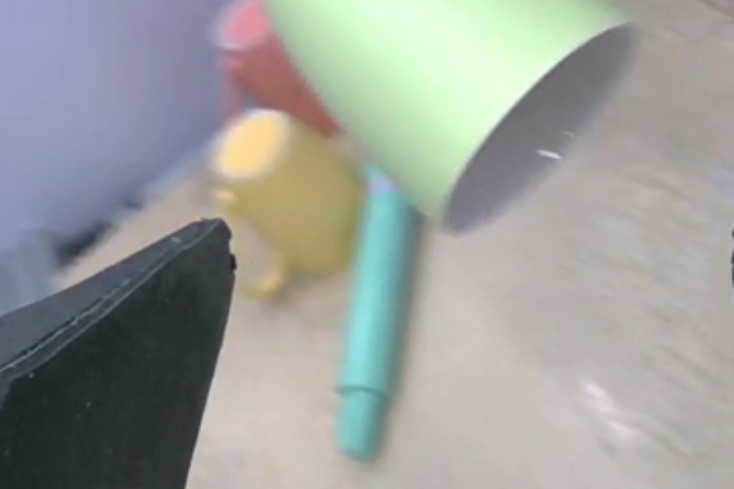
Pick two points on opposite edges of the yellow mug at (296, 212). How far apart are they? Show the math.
Physical span: about 11.7 cm
Opposite edges: (261, 109), (316, 272)
Apparent span = sqrt((316 - 261)^2 + (272 - 109)^2) = 172 px
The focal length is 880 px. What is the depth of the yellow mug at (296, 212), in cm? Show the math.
Distance from the camera = focal length * physical span / apparent span = 880 * 11.7 / 172 = 59.9 cm
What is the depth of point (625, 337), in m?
0.494
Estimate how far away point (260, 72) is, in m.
0.637
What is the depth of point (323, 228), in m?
0.581
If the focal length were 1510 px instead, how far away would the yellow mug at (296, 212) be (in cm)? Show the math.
Distance from the camera = focal length * physical span / apparent span = 1510 * 11.7 / 172 = 102.7 cm
